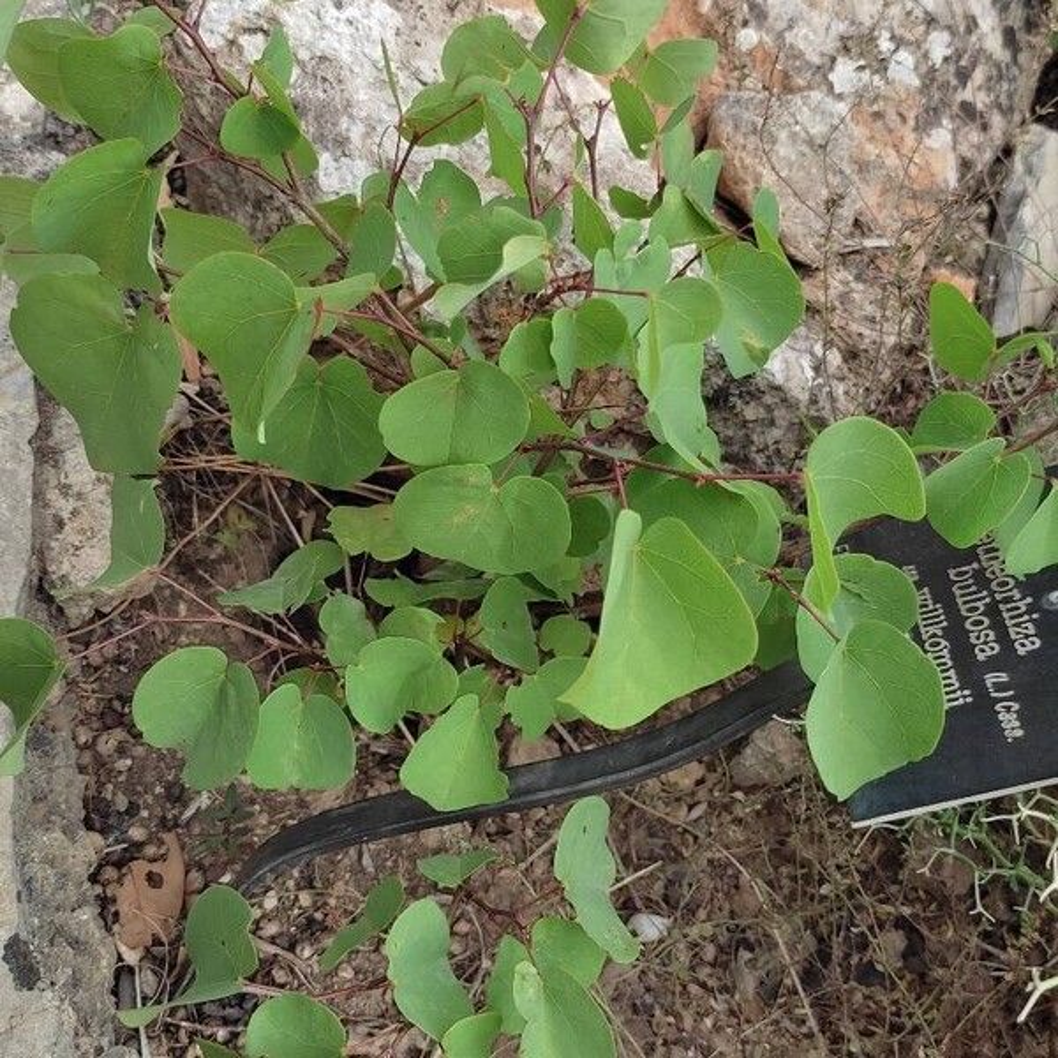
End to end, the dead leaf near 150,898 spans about 47 mm.
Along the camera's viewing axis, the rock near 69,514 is 676 mm out.
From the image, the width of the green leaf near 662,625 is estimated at 57 mm.
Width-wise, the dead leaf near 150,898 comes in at 25 mm.
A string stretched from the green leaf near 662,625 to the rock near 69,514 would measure 282 mm.
